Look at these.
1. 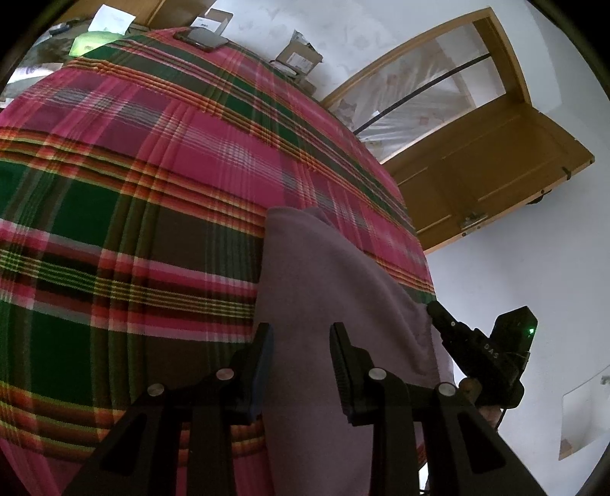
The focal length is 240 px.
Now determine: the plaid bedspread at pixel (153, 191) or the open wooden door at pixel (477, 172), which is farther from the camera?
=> The open wooden door.
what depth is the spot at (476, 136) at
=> Roughly 1126 mm.
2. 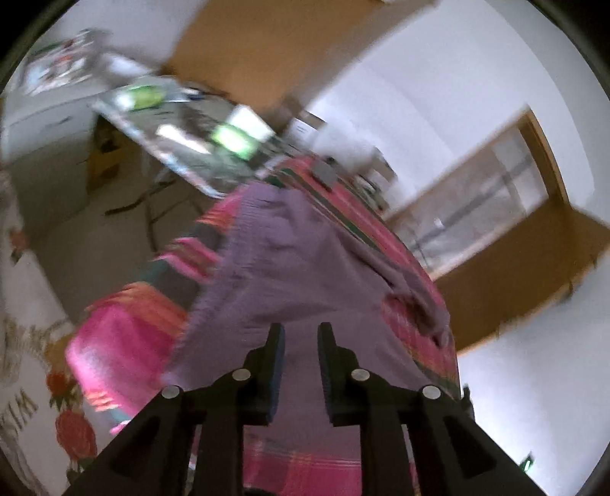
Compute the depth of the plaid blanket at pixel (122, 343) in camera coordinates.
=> Roughly 134 mm.
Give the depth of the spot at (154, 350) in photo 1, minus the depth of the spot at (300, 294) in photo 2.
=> -185 mm.
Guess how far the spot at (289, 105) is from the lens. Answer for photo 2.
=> Roughly 1021 mm.
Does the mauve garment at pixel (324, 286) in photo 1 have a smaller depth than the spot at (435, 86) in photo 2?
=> Yep.
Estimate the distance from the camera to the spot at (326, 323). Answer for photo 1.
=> Roughly 157 mm.
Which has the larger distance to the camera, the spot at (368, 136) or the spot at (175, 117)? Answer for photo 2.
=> The spot at (368, 136).
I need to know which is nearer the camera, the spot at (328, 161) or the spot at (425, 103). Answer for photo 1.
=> The spot at (328, 161).
